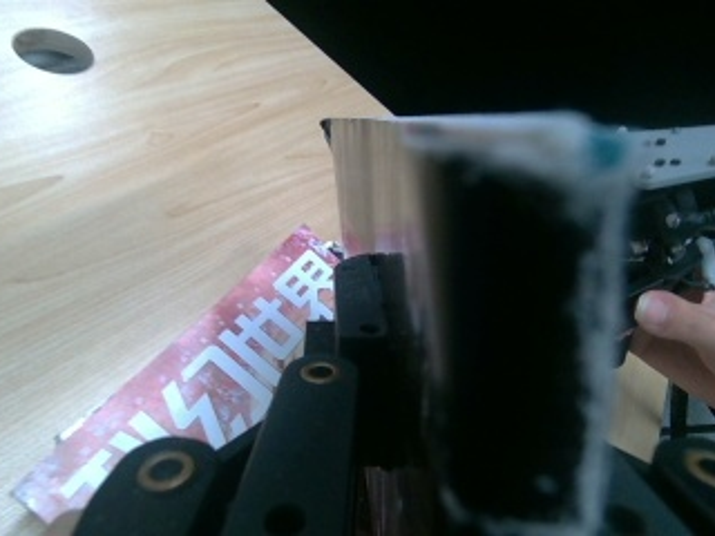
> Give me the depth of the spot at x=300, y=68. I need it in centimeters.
46.1 centimeters.
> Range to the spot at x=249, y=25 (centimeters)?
46.4 centimeters.
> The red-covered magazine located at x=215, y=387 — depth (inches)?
8.3 inches.
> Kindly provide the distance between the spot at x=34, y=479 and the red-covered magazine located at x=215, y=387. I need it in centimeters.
7.3 centimeters.
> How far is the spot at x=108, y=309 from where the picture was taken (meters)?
0.242 meters.
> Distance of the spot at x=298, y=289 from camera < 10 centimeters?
No.
